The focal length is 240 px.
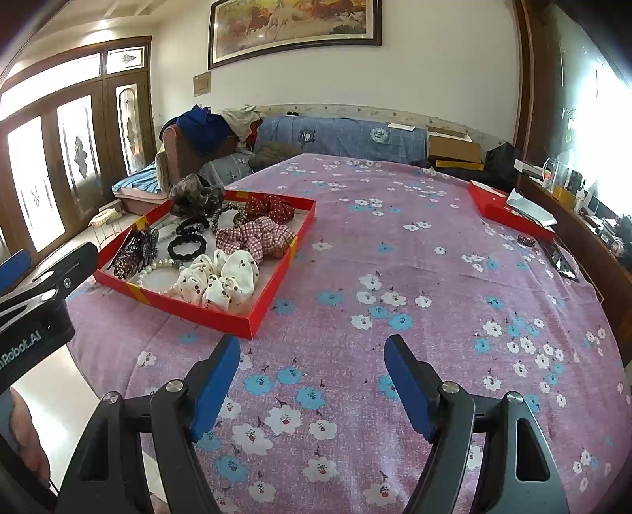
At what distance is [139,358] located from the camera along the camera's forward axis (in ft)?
0.55

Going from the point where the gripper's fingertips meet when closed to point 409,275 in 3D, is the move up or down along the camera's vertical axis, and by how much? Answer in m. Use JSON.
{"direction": "up", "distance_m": 0.033}

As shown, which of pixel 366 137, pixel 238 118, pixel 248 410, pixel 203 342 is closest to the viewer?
pixel 248 410

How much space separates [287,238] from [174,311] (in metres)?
0.15

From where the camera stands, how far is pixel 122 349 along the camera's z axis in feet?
0.56

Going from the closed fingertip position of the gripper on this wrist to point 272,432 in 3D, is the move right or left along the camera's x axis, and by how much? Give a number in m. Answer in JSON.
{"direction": "left", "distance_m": 0.028}

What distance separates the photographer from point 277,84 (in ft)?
5.85

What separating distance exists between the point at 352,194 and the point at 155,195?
6.714 ft

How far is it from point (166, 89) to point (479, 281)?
3.97m

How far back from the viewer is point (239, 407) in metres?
0.15

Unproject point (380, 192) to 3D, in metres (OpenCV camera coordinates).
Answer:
(0.158, -0.185, 0.520)

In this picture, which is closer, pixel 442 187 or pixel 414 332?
pixel 414 332

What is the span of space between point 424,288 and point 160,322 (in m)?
0.29

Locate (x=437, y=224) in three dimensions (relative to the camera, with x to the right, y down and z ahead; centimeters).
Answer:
(23.7, -9.1, 40.7)

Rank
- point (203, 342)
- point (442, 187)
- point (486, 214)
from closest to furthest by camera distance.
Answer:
point (203, 342), point (486, 214), point (442, 187)

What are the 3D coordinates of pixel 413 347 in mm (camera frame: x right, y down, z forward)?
(94, 68, 202)

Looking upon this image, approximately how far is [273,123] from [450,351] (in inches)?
86.42

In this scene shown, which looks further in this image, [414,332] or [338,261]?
[338,261]

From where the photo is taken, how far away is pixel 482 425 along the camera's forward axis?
54mm

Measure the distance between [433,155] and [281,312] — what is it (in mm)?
1439

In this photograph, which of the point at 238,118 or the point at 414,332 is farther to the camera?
the point at 238,118

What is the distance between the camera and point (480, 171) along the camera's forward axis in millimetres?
1089

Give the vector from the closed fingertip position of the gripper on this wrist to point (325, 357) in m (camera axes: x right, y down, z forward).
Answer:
(0.010, 0.034, 0.066)

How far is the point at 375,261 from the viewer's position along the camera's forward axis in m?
0.31

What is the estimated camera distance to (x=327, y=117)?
1796 millimetres

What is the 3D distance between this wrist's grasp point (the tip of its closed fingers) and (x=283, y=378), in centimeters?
7.1

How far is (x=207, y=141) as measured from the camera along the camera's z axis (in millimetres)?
1568
